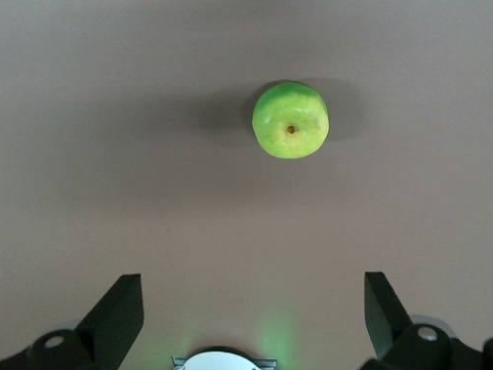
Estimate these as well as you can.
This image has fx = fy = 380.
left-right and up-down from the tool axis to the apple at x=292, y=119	2.7 cm right and 5.7 cm up
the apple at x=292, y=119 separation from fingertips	23.3 cm
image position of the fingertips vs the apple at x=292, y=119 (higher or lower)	lower
